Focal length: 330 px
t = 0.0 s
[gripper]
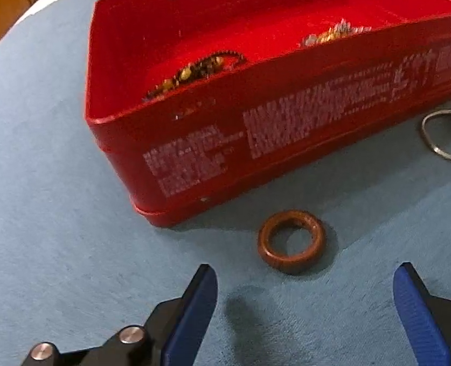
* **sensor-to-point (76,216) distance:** 18 cm
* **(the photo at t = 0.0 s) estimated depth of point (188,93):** 12 cm
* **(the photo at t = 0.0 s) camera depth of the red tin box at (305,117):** 14 cm
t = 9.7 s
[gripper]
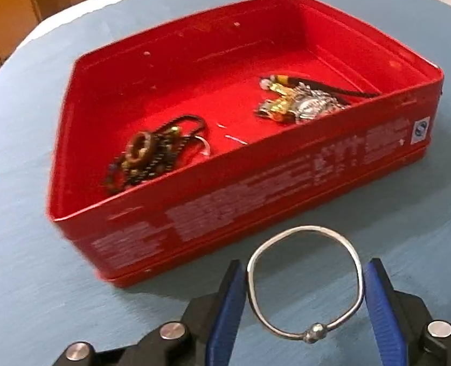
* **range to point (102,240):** 16 cm
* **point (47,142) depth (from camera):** 33 cm
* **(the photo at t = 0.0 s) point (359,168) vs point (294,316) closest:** point (294,316)
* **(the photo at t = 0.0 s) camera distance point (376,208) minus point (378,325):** 3 cm
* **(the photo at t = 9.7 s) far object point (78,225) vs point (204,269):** point (204,269)
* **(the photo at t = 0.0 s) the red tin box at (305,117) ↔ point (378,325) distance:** 9 cm
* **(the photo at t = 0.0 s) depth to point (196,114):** 12 cm
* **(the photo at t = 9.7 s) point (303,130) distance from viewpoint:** 15 cm
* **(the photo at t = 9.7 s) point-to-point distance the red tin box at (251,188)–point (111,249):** 8 cm
